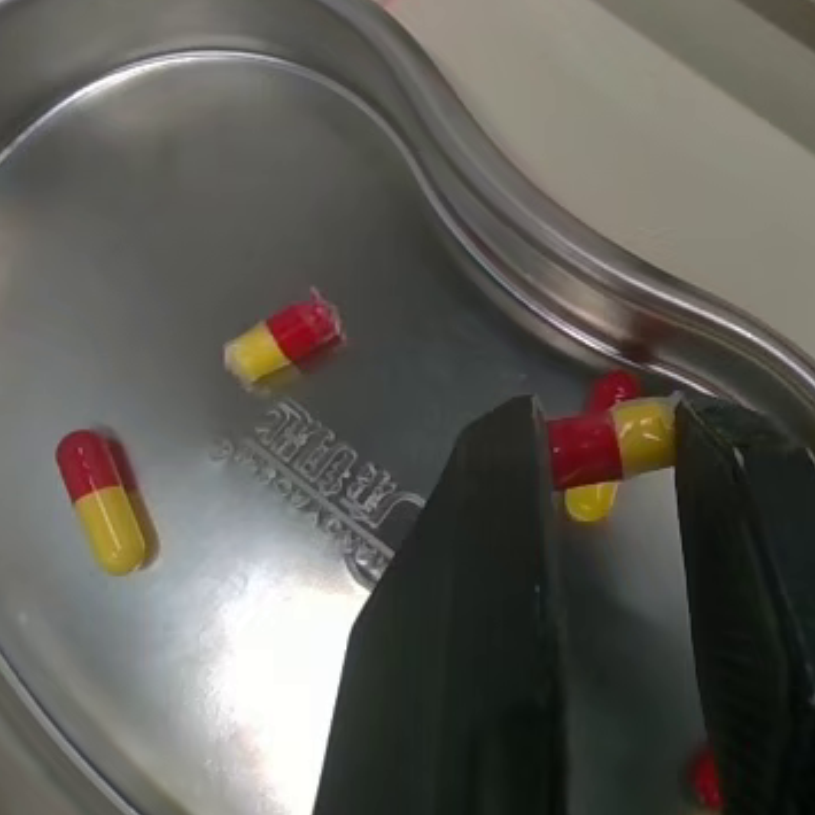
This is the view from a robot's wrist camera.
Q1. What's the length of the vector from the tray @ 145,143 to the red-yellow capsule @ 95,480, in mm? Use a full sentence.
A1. The direct distance between the tray @ 145,143 and the red-yellow capsule @ 95,480 works out to 59 mm.

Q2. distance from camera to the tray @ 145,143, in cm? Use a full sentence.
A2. From the viewpoint of this photo, the tray @ 145,143 is 16 cm away.

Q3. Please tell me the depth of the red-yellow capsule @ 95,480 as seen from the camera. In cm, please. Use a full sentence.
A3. The z-distance from the camera to the red-yellow capsule @ 95,480 is 14 cm.

